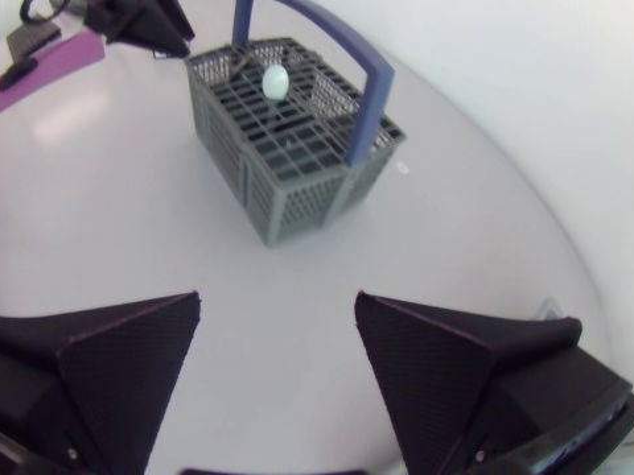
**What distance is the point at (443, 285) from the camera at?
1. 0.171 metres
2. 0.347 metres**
2

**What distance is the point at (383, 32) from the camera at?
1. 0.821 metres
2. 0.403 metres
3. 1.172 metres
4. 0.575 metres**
4

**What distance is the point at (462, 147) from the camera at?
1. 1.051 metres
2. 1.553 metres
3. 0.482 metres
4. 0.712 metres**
3

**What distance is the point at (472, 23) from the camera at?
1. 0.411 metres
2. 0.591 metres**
1

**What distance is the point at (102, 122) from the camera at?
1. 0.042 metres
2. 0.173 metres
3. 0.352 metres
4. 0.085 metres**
3

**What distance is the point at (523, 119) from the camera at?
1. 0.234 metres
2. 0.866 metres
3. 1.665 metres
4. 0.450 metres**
4

